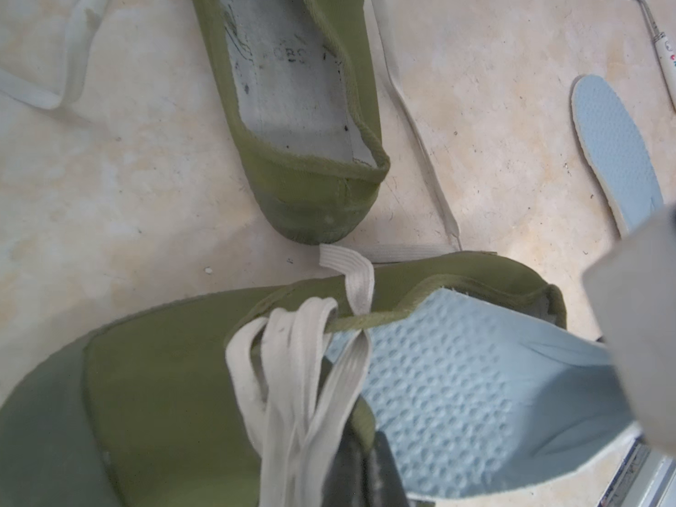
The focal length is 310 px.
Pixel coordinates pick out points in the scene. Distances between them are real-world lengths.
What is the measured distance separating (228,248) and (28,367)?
3.99 inches

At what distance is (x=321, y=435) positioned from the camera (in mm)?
78

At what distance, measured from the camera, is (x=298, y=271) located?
188 mm

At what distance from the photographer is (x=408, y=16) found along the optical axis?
0.243 metres

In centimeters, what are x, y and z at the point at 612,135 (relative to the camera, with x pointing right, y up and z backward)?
(25.9, 10.4, -27.9)

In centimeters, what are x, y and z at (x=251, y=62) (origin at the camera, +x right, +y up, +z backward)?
(-5.0, 10.6, -19.1)

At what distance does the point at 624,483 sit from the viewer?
22.3 centimetres

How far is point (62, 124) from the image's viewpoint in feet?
0.559

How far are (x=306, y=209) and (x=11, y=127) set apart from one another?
0.153m

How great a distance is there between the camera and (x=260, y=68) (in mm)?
192

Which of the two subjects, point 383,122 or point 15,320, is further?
point 383,122

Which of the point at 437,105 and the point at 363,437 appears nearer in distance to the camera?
the point at 363,437

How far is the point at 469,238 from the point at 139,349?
0.687 ft

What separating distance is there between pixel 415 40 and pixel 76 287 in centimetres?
26.8

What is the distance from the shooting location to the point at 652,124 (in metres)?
0.306

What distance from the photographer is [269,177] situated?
0.450 feet

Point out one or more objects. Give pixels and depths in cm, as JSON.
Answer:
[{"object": "small spoon", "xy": [665, 57], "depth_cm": 32.3}]

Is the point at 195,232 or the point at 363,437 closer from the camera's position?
the point at 363,437
